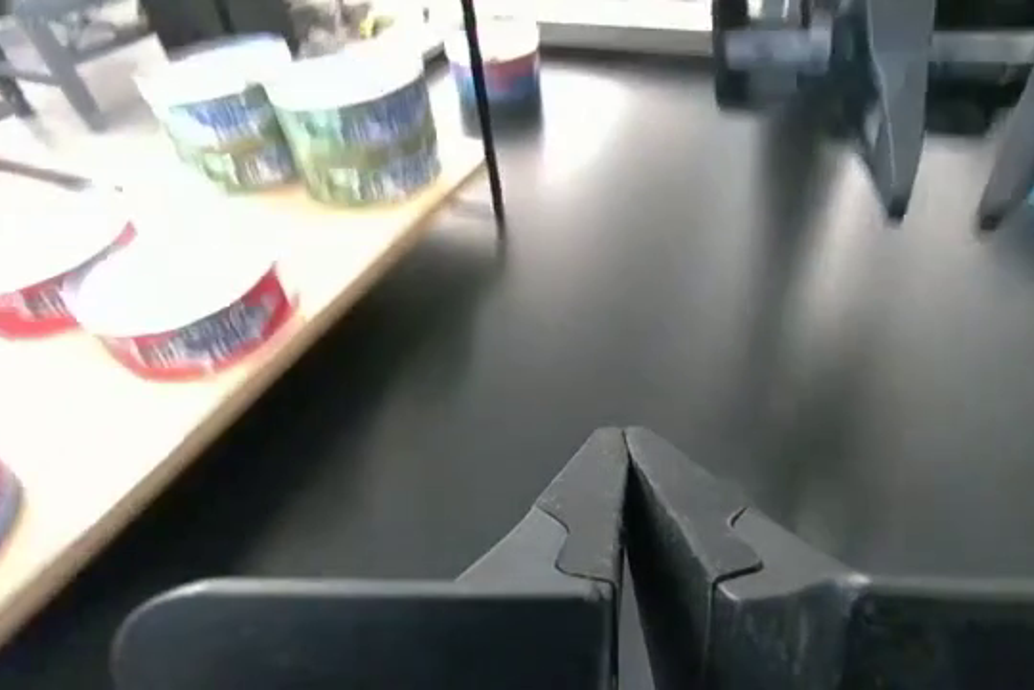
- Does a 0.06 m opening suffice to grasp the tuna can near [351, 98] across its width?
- Nope
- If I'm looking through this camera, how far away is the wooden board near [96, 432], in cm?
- Roughly 24.9 cm
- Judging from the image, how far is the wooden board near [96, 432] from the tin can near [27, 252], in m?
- Roughly 0.113 m
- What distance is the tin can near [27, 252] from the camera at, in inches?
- Roughly 11.5 in
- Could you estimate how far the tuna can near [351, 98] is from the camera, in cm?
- Roughly 31.8 cm
